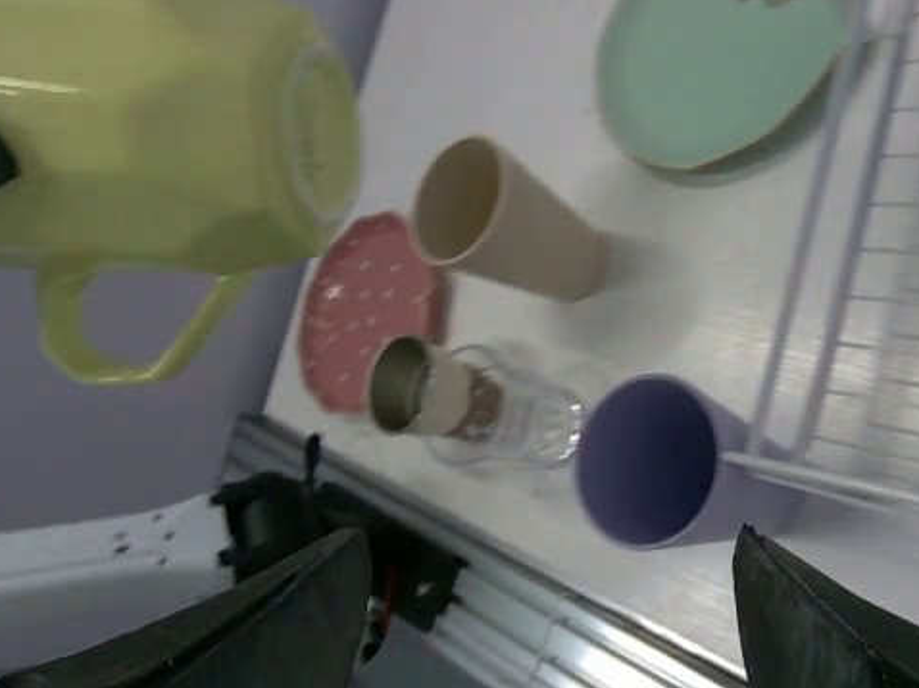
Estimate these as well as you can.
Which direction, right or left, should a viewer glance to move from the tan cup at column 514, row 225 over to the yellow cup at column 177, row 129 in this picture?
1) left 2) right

1) left

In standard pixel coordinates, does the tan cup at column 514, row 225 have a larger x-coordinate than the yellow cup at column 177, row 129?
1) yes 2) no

1) yes

